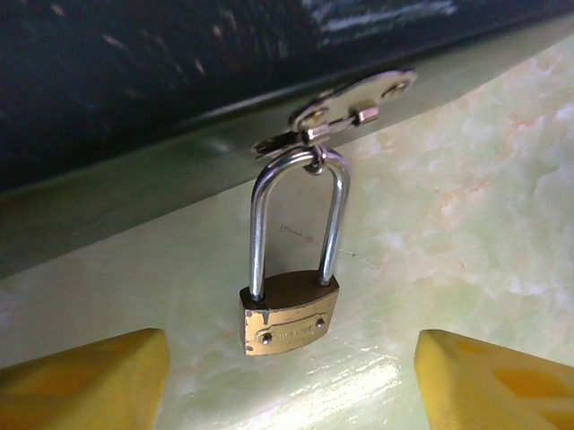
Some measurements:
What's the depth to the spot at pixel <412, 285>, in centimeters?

About 14.5cm.

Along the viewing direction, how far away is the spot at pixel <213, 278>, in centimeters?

About 12.0cm.

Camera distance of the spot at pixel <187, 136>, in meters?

About 0.042m.

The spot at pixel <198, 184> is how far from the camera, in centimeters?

About 8.1cm.

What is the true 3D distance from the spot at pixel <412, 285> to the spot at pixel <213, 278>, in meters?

About 0.081m.

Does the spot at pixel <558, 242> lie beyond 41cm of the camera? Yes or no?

No.

